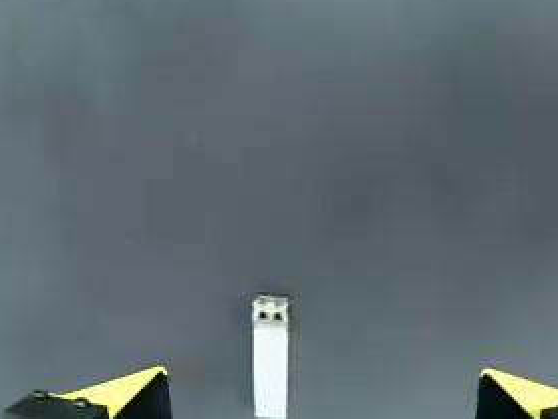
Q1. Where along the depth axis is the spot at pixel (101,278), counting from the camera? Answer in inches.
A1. 7.4 inches

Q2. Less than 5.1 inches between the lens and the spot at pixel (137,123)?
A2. no

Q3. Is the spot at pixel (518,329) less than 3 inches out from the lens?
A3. no

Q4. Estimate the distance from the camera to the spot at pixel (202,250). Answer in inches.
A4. 7.2 inches

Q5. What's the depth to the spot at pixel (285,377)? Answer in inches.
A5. 6.7 inches

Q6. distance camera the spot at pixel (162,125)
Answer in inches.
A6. 7.4 inches

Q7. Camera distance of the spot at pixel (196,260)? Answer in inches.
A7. 7.2 inches

